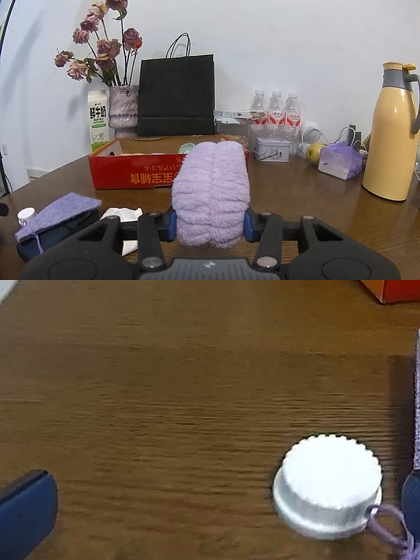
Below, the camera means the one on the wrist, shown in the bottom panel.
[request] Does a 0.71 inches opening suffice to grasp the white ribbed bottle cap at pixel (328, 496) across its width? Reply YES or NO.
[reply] NO
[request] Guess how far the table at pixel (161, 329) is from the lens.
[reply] about 12.0 inches
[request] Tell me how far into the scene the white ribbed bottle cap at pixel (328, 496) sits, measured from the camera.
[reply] about 7.2 inches
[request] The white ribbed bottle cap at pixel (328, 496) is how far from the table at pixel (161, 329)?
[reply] about 6.1 inches
